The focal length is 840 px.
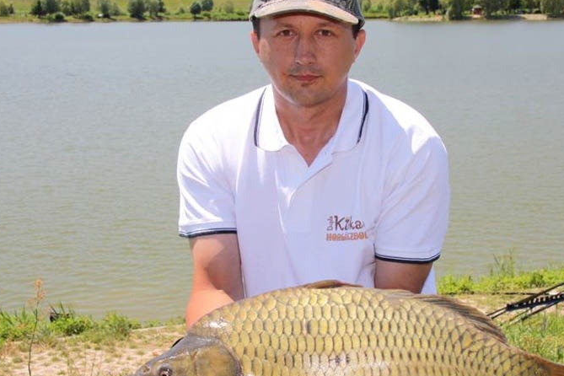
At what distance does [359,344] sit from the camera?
1.95 meters

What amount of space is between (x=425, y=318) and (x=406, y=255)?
1.59 ft

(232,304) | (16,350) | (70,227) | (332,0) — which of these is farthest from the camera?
(70,227)

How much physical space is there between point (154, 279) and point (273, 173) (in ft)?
21.3

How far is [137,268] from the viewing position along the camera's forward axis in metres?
9.14

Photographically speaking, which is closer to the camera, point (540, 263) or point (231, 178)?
point (231, 178)

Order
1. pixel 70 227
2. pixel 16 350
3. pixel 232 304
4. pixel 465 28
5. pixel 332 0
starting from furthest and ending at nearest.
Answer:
pixel 465 28
pixel 70 227
pixel 16 350
pixel 332 0
pixel 232 304

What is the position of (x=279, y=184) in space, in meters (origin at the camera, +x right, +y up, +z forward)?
(-0.01, 0.01, 2.53)

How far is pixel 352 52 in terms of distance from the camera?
2598mm

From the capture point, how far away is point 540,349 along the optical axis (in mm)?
4031

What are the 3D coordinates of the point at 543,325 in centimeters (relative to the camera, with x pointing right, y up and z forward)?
(157, -83, 497)

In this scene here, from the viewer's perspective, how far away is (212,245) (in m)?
2.55

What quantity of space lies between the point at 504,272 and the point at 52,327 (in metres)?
4.31

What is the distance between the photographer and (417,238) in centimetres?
249

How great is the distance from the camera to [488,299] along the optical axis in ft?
22.8

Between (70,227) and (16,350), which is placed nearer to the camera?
(16,350)

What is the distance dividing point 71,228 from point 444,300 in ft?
29.7

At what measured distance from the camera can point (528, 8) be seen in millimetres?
78355

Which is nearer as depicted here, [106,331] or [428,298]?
[428,298]

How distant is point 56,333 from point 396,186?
4878 millimetres

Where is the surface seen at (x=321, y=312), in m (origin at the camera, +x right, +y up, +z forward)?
(0.09, -0.29, 1.97)

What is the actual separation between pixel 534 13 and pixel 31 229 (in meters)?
72.8

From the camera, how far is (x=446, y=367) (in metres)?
1.97
